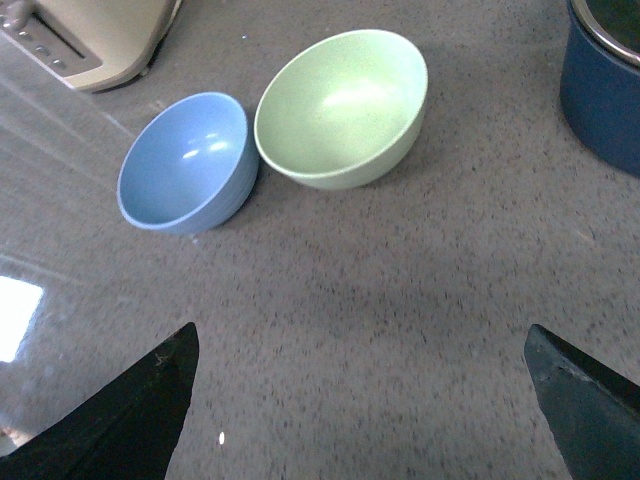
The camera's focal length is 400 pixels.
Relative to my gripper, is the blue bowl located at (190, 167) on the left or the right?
left
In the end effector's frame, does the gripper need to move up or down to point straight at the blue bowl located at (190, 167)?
down
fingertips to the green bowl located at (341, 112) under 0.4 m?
yes
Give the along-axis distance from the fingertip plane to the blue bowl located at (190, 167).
approximately 0.297 m
